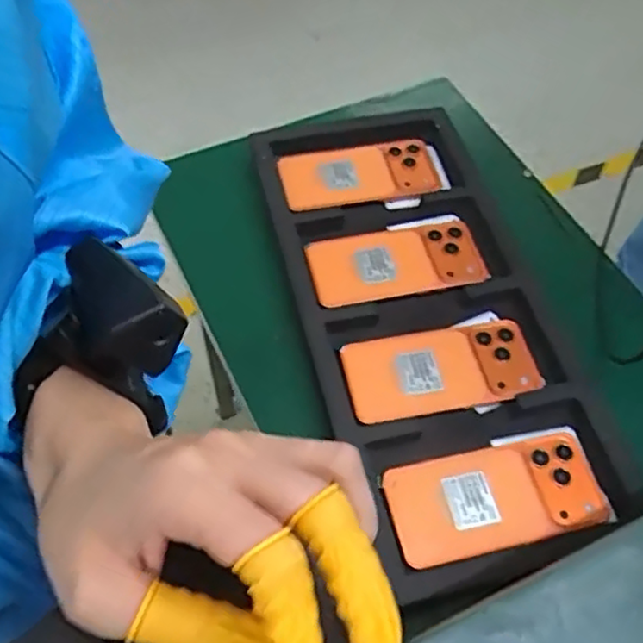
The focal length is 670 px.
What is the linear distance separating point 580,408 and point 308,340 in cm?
23.1

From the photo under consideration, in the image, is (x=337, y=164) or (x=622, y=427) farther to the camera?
(x=337, y=164)

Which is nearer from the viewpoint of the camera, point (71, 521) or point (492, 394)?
point (71, 521)

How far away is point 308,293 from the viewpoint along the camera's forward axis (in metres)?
0.606

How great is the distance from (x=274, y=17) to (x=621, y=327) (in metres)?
1.348

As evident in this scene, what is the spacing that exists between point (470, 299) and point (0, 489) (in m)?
0.419

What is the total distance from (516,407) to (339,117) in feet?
1.246

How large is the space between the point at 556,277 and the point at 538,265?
0.065ft

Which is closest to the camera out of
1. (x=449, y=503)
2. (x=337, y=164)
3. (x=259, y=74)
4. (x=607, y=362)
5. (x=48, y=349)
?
(x=48, y=349)

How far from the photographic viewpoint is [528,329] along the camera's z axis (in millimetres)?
592

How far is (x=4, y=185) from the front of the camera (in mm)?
214

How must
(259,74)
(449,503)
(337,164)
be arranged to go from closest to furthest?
(449,503) → (337,164) → (259,74)

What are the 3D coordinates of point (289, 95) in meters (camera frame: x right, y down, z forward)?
(-0.082, -0.577, 1.722)

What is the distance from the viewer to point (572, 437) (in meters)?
0.541

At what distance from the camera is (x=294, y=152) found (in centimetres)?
70.1

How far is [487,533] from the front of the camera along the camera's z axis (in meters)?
0.499

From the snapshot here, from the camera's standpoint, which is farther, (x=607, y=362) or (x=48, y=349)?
(x=607, y=362)

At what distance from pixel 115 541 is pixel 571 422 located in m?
0.426

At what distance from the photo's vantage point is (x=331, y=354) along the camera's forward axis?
57.8cm

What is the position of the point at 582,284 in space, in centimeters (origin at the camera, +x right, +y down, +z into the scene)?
(24.0, -3.4, 62.0)

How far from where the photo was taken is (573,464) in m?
0.528

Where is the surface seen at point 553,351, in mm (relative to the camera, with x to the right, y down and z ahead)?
(199, 25, 578)

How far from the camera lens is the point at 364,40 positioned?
1547 millimetres
